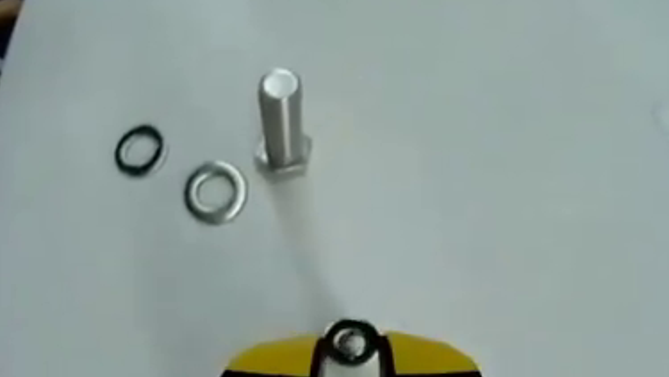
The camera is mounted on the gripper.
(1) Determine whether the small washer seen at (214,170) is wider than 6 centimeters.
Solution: No
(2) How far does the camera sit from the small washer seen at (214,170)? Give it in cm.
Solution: 21.0 centimeters
